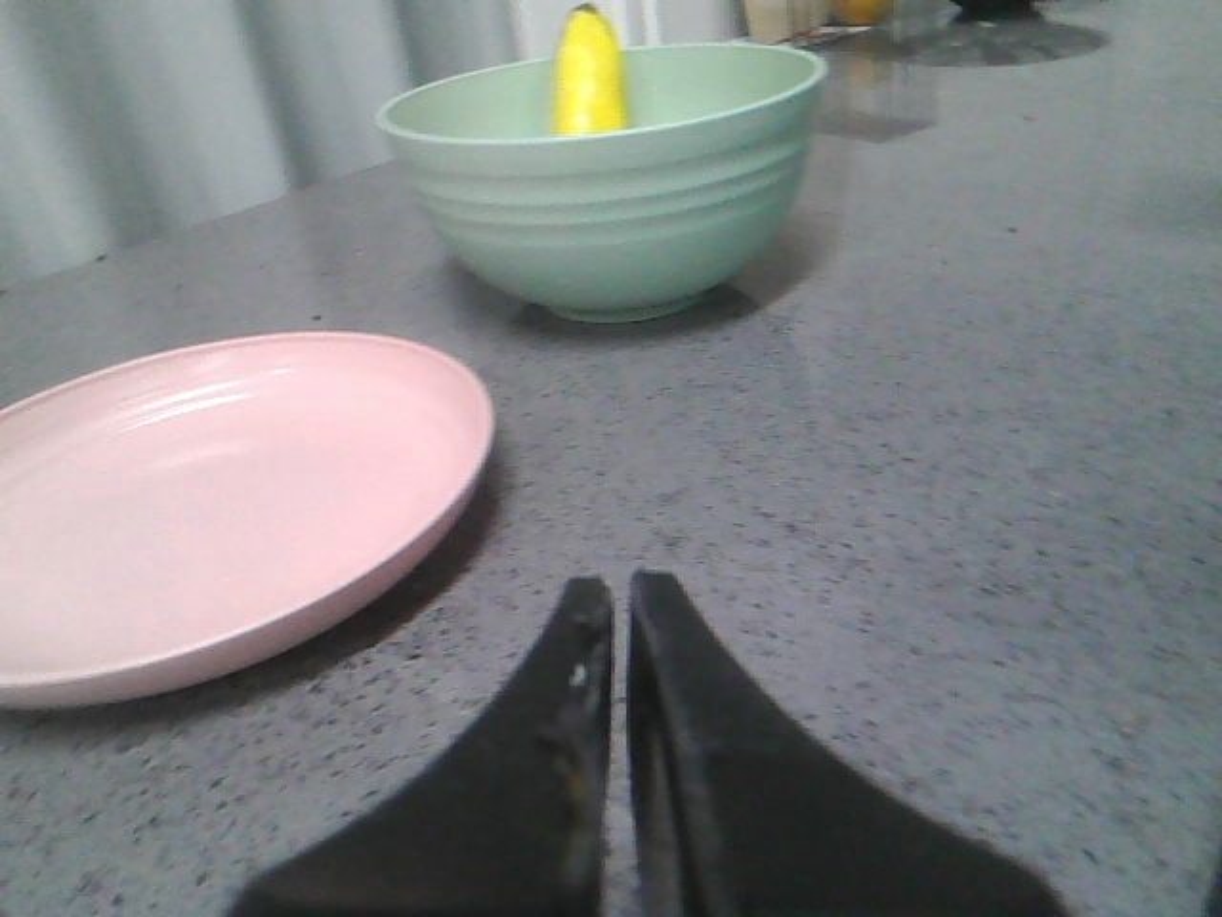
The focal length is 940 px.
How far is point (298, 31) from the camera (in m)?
0.707
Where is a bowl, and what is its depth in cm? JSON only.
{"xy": [600, 228], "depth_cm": 35.8}
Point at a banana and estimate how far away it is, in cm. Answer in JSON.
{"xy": [587, 77], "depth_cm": 47.5}
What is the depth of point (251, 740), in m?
0.233
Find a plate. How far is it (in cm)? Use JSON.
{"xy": [210, 501], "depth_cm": 32.8}
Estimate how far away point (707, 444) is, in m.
0.336
